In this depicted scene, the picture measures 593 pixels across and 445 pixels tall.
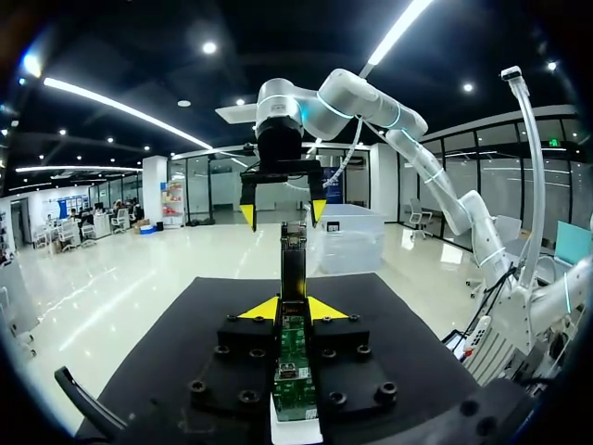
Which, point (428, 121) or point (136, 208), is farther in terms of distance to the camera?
point (136, 208)

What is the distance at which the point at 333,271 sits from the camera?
2.374 meters

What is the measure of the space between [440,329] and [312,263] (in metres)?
1.823

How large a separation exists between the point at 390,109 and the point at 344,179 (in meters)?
5.348

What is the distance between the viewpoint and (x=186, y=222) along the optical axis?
17.519ft

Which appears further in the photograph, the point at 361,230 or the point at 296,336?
the point at 361,230

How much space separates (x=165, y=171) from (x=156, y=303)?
520.1cm

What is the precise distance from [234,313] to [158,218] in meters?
6.018

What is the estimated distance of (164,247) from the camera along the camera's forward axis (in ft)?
10.967

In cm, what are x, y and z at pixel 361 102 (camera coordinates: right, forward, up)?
(13.4, 33.9, 26.2)

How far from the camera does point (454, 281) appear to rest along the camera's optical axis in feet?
5.944

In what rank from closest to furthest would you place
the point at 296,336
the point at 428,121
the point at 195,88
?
the point at 296,336 → the point at 195,88 → the point at 428,121

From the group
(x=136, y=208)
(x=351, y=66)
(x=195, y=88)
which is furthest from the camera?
(x=136, y=208)

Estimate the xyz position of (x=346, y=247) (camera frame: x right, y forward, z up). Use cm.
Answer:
(58.8, 236.0, -27.7)

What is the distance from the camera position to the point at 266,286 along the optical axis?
24.56 inches

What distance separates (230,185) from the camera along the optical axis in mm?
5493

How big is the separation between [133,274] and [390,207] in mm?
6177

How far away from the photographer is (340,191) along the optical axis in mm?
5158

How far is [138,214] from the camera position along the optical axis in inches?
186.08

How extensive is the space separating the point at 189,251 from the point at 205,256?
487mm

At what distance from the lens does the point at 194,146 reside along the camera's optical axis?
4.927 m

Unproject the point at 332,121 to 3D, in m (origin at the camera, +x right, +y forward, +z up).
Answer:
(0.074, 0.381, 0.227)
